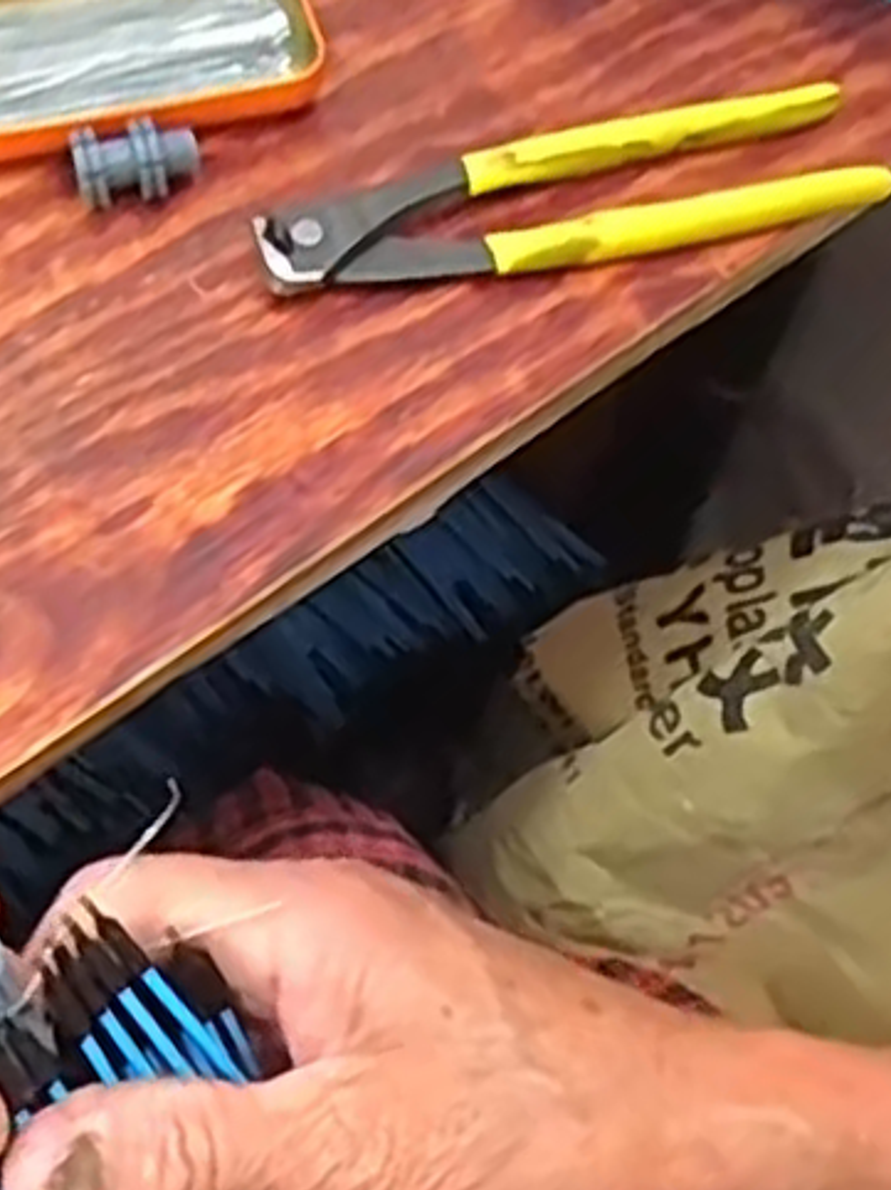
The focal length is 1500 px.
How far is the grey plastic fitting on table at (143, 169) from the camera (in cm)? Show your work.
Opposite edges: (74, 174), (199, 150)
Real size ≈ 4.0 cm
Apparent size = sqrt((199 - 74)^2 + (174 - 150)^2) = 127 px
Depth = focal length * real size / apparent size = 1500 * 4.0 / 127 = 47.2 cm
